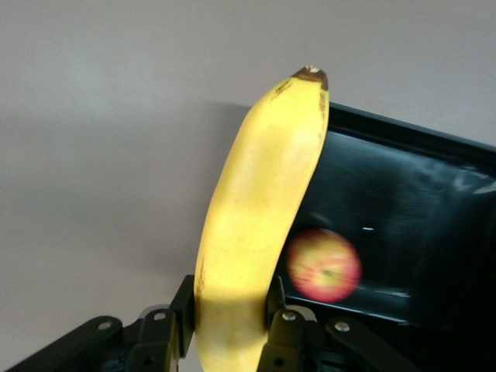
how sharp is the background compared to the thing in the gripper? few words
background is softer, slightly blurry
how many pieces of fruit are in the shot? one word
Two
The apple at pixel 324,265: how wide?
around 0.080 metres
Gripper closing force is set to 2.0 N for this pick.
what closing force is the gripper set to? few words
2.0 N
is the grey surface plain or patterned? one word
plain
